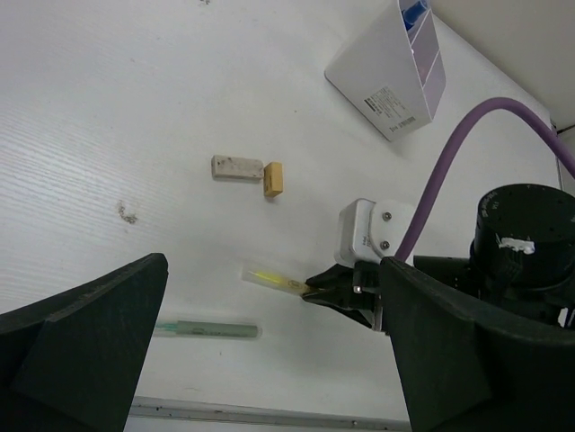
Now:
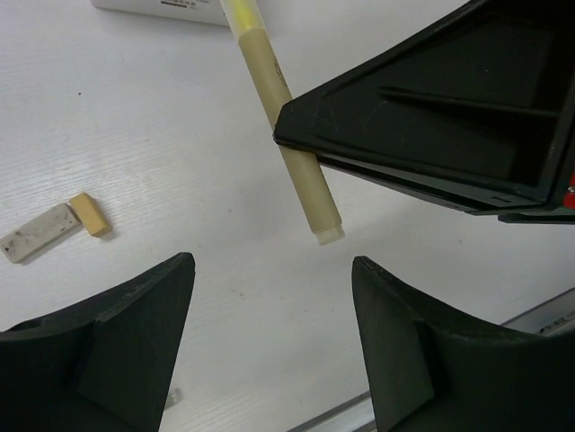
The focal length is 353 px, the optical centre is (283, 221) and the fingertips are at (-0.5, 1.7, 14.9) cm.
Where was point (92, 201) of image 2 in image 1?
[281, 171]
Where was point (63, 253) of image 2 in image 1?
[240, 190]
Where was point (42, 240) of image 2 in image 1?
[239, 173]
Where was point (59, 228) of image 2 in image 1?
[253, 173]
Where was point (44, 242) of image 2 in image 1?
[239, 175]
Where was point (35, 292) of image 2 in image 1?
[211, 201]
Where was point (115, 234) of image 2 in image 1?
[274, 201]
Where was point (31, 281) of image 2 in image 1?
[213, 193]
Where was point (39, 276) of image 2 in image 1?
[219, 193]
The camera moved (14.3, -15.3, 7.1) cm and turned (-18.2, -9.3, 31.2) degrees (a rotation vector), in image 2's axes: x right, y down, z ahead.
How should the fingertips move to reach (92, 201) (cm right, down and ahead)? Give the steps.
Same point in image 1: (281, 171)
Lens distortion: small
Without the rotation = (281, 171) rotated by (18.2, 9.3, -31.2) degrees = (278, 45)
Disparity in x = 278 - 92 = 186 px
Pixels from centre = 278 - 283 = -5 px
Depth = (focal length * move right - pixels from centre * move ahead) / disparity = (353 * 14.3 - (-5) * 7.1) / 186 = (5047.9 - (-35.5)) / 186 = 5083.4 / 186 = 27.3 cm
Right of the camera: about -15.0 cm
Down from the camera: about -1.6 cm
From the fingertips = (right, down, depth) - fingertips = (-15.0, -1.6, 27.3) - (-0.5, 1.7, 14.9) = (-14.5, -3.3, 12.4) cm
Would the fingertips close on that exact spot? no
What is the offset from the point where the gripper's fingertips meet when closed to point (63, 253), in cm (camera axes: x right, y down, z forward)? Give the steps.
Same point in image 1: (240, 190)
Lens distortion: small
Without the rotation = (240, 190) rotated by (18.2, 9.3, -31.2) degrees = (252, 90)
Disparity in x = 252 - 63 = 189 px
Pixels from centre = 252 - 283 = -31 px
Depth = (focal length * move right - pixels from centre * move ahead) / disparity = (353 * 14.3 - (-31) * 7.1) / 189 = (5047.9 - (-220.1)) / 189 = 5268 / 189 = 27.9 cm
Right of the camera: about -17.7 cm
Down from the camera: about 2.5 cm
From the fingertips = (right, down, depth) - fingertips = (-17.7, 2.5, 27.9) - (-0.5, 1.7, 14.9) = (-17.2, 0.8, 13.0) cm
Would the fingertips close on that exact spot? no
